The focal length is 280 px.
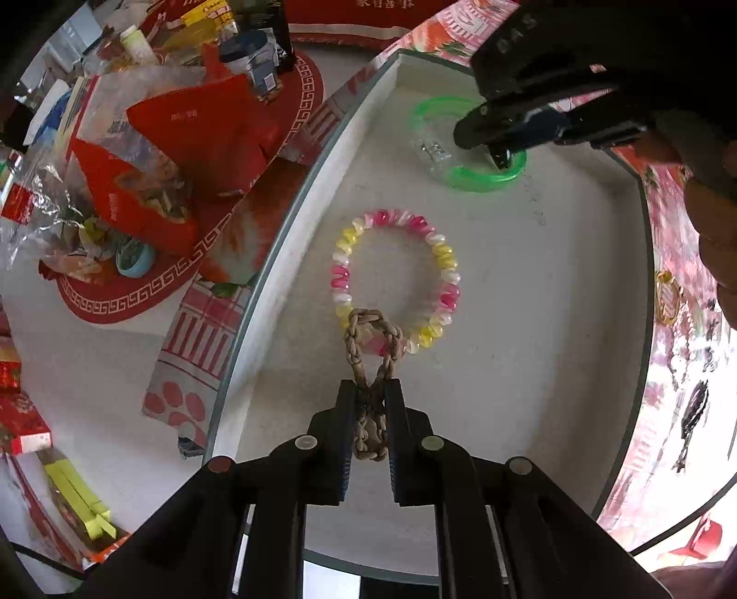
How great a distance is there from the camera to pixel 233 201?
1.195ft

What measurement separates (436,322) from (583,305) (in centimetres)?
10.4

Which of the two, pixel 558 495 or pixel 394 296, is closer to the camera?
pixel 558 495

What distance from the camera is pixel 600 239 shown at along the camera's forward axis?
0.150m

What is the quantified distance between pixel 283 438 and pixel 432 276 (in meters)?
0.110

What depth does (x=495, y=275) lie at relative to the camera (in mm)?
142

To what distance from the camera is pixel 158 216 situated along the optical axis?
0.868ft

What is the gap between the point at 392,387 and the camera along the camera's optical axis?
0.105 m

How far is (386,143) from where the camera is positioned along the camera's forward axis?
15.2cm

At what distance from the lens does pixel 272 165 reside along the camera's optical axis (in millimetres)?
135

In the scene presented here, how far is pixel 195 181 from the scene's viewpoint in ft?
1.014

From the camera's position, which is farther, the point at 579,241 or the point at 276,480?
the point at 579,241

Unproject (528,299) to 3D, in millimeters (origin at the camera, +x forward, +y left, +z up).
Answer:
(141, -87, 8)

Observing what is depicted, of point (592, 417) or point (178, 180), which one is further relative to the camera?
point (178, 180)

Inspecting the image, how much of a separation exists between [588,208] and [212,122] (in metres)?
0.367

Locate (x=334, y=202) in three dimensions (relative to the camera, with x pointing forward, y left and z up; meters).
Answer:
(0.145, 0.020, 0.061)

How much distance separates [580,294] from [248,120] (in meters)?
0.397
